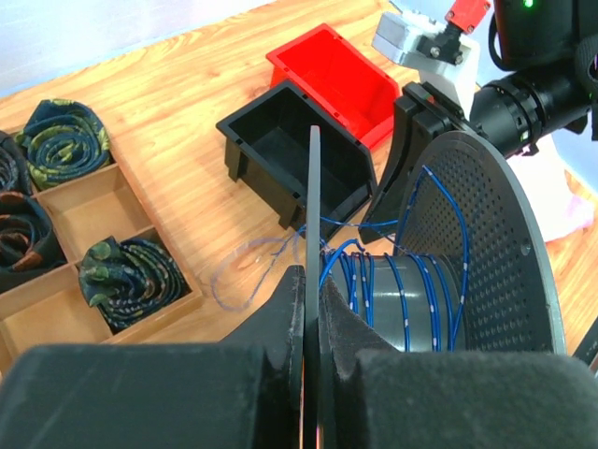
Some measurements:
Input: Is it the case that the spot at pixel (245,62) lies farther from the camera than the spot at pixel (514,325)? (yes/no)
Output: Yes
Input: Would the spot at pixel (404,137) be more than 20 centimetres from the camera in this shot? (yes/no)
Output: Yes
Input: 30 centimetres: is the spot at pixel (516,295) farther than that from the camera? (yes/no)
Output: No
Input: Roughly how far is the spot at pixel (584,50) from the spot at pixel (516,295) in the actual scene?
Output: Around 23.6 centimetres, point to point.
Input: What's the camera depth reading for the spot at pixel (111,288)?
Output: The spot at pixel (111,288) sits about 37.5 centimetres away.
